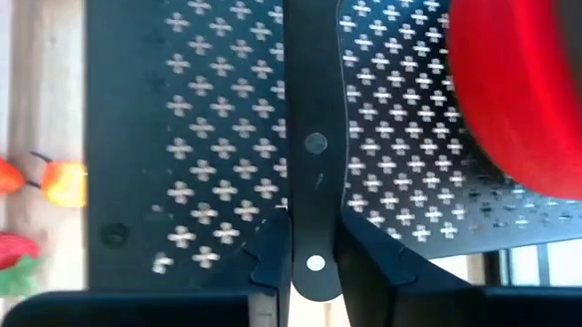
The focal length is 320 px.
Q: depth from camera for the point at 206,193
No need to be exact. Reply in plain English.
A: From the lens, the point at 206,193 is about 12 cm away.
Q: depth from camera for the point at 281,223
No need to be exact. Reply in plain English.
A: From the lens, the point at 281,223 is about 9 cm away.
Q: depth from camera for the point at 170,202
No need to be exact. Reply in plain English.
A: From the lens, the point at 170,202 is about 11 cm away.
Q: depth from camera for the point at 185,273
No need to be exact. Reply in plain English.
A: From the lens, the point at 185,273 is about 11 cm away.
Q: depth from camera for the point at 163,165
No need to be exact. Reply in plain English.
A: From the lens, the point at 163,165 is about 11 cm away.
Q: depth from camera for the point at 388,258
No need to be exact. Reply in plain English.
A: From the lens, the point at 388,258 is about 7 cm away.
